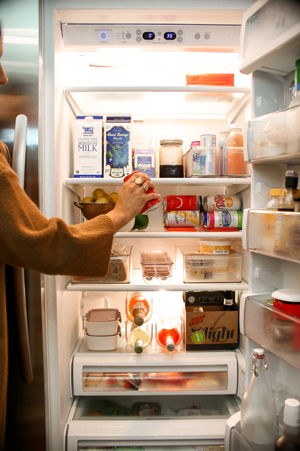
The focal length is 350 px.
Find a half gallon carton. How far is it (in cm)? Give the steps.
Pixel: (88, 147)
Edge pixels: (87, 176), (88, 115)
Size in the image = √((88 − 87)² + (176 − 115)²) = 61 px
Real size ≈ 21.6 cm
Distance from the camera = focal length × real size ÷ size in the image = 350 × 21.6 ÷ 61 = 123.9 cm
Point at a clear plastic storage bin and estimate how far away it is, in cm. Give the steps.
Pixel: (208, 265)
Edge pixels: (176, 261), (241, 270)
Size in the image = √((241 − 176)² + (270 − 261)²) = 66 px
Real size ≈ 24.3 cm
Distance from the camera = focal length × real size ÷ size in the image = 350 × 24.3 ÷ 66 = 128.9 cm
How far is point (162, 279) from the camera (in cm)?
129.5
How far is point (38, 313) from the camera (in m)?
1.10
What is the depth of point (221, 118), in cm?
153.1
